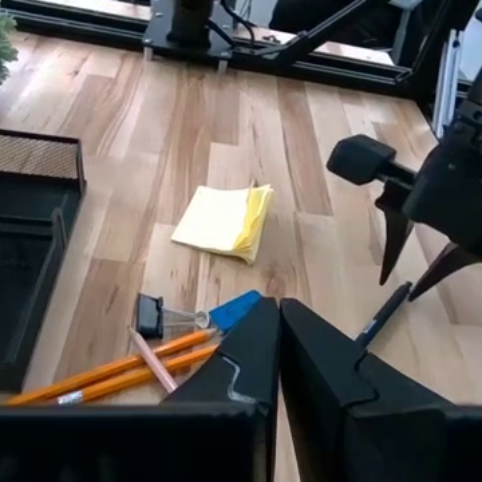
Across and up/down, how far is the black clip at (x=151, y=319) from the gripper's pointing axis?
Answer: Left by 7.8 cm; down by 10.0 cm.
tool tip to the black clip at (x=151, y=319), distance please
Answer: Approximately 21.7 cm.
